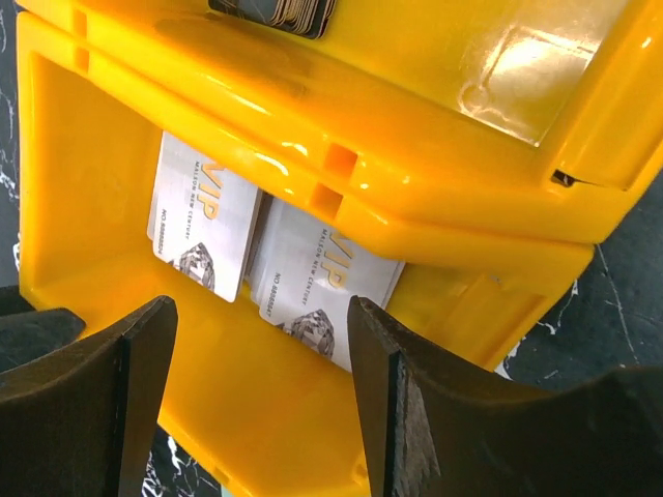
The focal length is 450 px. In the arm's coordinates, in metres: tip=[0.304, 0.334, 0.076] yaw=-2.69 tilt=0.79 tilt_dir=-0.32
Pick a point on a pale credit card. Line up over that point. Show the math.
Pale credit card: pixel (203, 214)
Going straight down, the gripper lands at: (332, 262)
Offset right in the picture ~ -0.057 m
Offset up in the picture ~ 0.015 m
Picture right, in the arm's axes = (cos(yaw), sin(yaw)) = (cos(-2.69), sin(-2.69)) = (-0.900, -0.436)
Picture up, in the arm's axes = (-sin(yaw), cos(yaw)) = (0.436, -0.900)
Move = offset right * picture right + offset up * picture up = -0.057 * (-0.900, -0.436) + 0.015 * (0.436, -0.900) = (0.058, 0.011) m
Target = tip + move = (0.304, 0.334) + (0.058, 0.011) = (0.362, 0.345) m
Length of the move = sqrt(0.058**2 + 0.011**2) = 0.059 m
Already lined up (within 0.02 m)? 0.059 >= 0.02, so no
